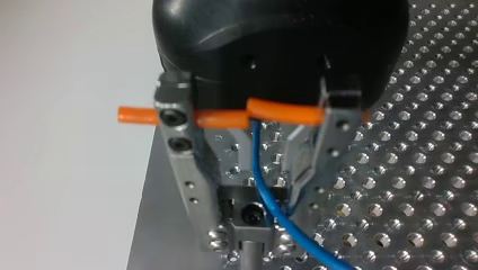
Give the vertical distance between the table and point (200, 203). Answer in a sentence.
Relative to the table, the height of point (200, 203) is 13.7 centimeters.
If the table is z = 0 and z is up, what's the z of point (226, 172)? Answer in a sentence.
Relative to the table, the height of point (226, 172) is 0.0 centimeters.
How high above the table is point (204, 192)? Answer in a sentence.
Point (204, 192) is 14.2 centimeters above the table.
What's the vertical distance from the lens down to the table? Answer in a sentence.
The lens's height over the table is 20.3 centimeters.
